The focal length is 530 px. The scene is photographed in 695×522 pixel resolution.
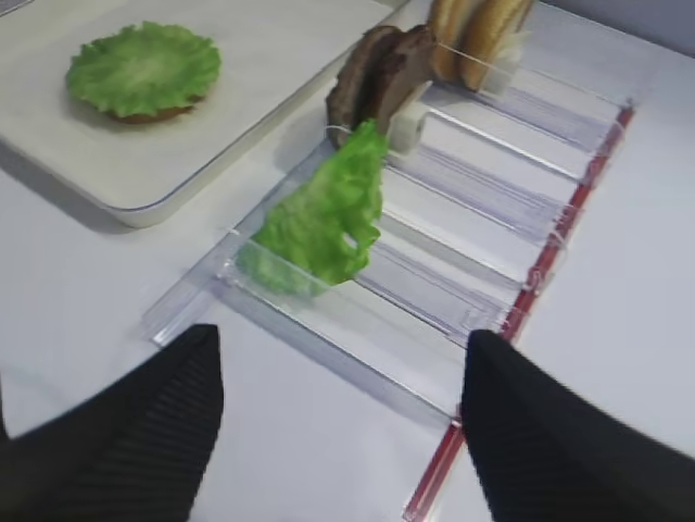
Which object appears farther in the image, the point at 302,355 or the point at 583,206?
the point at 583,206

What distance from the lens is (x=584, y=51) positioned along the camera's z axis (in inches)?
20.19

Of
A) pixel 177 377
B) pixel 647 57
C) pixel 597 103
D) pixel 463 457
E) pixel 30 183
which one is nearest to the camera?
pixel 177 377

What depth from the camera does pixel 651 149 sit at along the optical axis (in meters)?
0.435

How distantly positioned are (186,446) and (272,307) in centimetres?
22.5

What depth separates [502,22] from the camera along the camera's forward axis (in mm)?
384

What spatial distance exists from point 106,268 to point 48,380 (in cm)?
7.4

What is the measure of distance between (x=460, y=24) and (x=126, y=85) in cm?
25.8

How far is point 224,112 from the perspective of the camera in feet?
1.379

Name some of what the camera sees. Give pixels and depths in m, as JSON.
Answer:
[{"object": "cabbage", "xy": [327, 212], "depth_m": 0.291}]

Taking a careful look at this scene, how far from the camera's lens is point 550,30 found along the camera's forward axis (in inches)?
20.85

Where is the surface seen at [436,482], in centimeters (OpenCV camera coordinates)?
(4.3, 11.9, 26.8)

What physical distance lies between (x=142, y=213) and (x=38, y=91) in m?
0.172

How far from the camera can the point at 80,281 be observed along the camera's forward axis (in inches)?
12.74

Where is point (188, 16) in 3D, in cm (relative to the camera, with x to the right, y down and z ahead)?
(-15.0, -21.0, 49.3)

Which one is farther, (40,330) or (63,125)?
(63,125)

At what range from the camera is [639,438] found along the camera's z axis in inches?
2.98

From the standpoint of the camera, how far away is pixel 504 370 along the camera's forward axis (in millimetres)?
97
